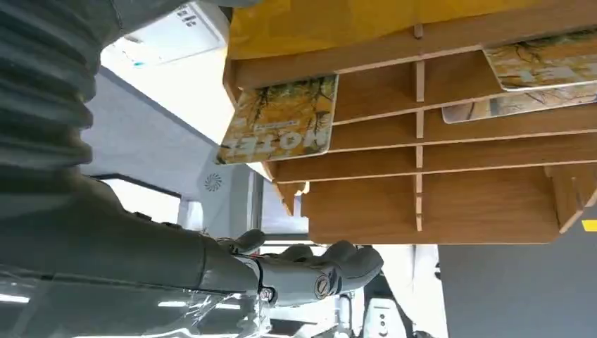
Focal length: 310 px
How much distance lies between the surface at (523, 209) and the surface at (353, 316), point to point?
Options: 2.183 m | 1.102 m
2.183 m
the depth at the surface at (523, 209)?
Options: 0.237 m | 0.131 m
0.237 m
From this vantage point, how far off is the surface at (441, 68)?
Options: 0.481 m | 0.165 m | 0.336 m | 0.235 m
0.165 m
